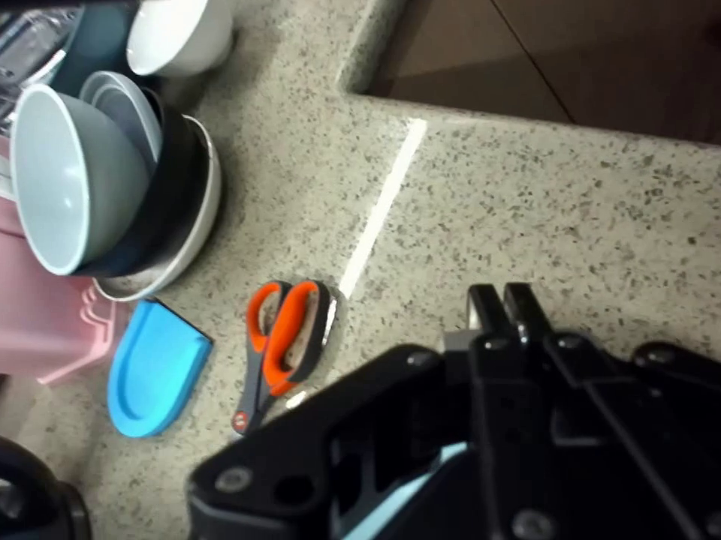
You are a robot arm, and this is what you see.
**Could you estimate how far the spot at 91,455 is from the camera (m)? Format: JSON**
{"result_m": 0.506}

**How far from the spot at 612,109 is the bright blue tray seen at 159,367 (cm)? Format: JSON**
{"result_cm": 75.4}

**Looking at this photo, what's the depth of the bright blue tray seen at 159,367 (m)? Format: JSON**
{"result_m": 0.473}

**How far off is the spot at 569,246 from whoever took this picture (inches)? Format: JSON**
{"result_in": 11.2}

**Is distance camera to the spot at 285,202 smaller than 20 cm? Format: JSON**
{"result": false}

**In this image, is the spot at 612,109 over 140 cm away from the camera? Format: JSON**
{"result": false}

